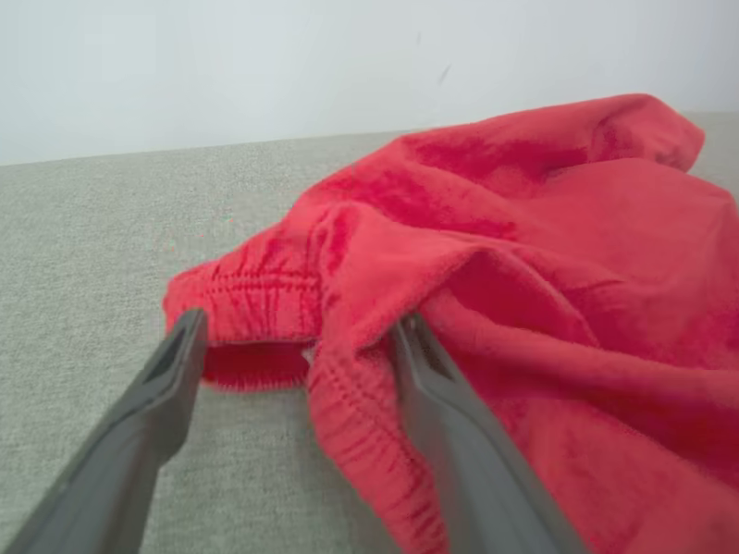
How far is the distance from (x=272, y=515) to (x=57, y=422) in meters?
0.083

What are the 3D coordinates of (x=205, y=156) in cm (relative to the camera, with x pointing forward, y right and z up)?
(31.9, -11.8, 8.8)

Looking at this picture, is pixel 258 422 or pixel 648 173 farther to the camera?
pixel 648 173

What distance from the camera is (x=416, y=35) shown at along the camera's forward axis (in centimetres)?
51.7

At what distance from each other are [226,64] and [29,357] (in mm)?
421

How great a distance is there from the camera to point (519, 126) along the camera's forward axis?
0.221 meters

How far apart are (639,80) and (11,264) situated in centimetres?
68.6

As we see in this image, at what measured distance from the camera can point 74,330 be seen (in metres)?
0.168

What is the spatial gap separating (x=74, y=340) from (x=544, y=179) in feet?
0.750

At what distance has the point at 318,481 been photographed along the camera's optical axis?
0.133 metres

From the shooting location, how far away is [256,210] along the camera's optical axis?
248 mm

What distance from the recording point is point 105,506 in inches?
2.24

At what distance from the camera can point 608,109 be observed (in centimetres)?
24.8

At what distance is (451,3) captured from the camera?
1.668ft

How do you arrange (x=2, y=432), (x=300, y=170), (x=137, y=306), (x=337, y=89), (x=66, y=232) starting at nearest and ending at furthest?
1. (x=2, y=432)
2. (x=137, y=306)
3. (x=66, y=232)
4. (x=300, y=170)
5. (x=337, y=89)

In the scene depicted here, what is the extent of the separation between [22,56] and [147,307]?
437 mm

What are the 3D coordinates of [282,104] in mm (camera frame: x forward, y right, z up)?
(520, -100, 199)

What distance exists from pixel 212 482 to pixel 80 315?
100mm

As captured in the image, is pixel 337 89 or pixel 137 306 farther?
pixel 337 89

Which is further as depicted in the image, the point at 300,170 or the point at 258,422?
the point at 300,170

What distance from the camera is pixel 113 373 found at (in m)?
0.154

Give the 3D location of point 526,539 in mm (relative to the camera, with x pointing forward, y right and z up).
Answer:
(60, 21, -35)

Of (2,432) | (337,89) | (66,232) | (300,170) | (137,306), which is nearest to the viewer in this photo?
(2,432)
